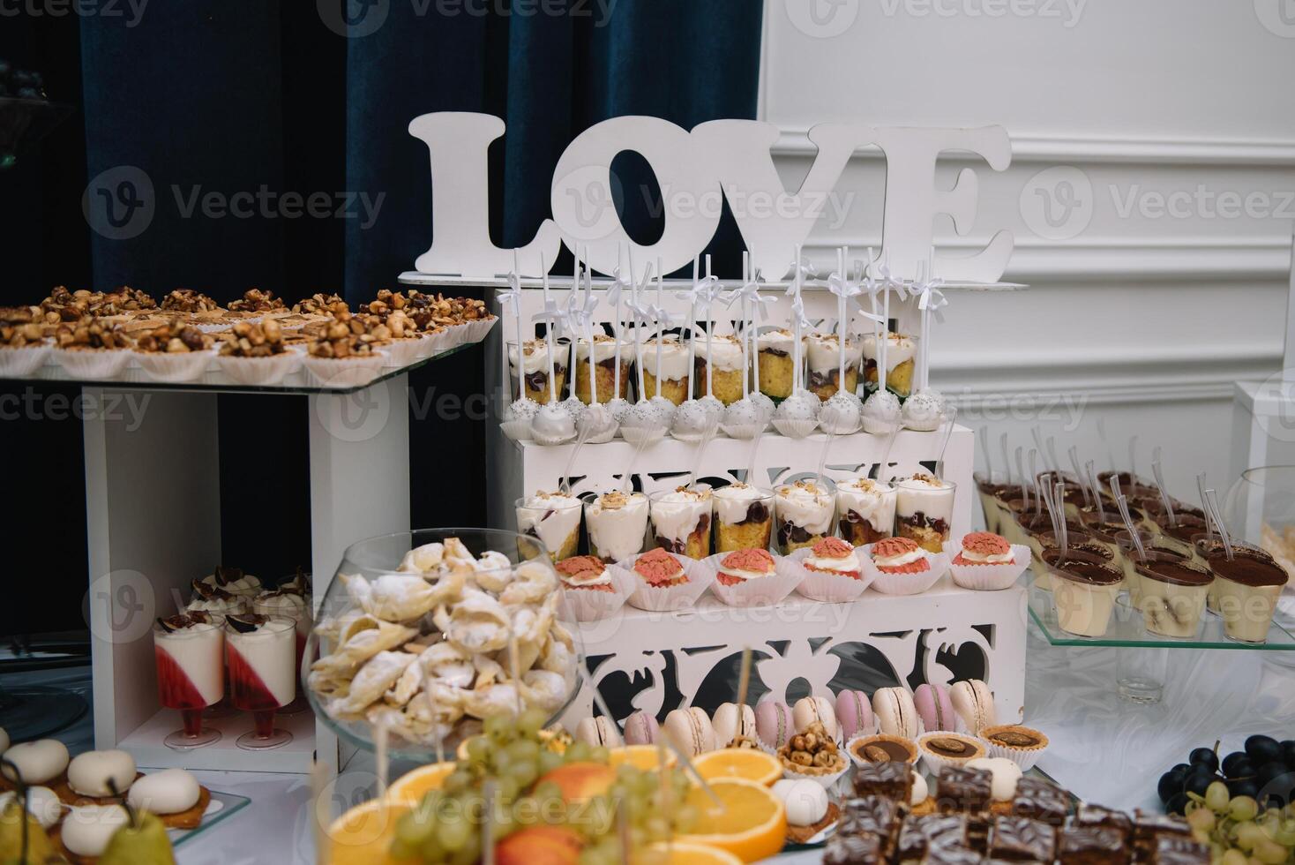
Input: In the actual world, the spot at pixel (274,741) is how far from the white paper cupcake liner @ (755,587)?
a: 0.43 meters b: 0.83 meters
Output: a
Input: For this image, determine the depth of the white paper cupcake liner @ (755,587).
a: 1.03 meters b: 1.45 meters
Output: b
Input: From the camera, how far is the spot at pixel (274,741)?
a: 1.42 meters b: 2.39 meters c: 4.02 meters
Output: a
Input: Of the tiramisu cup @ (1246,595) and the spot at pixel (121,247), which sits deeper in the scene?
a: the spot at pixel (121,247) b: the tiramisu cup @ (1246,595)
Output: a
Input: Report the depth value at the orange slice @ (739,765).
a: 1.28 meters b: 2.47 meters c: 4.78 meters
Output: a
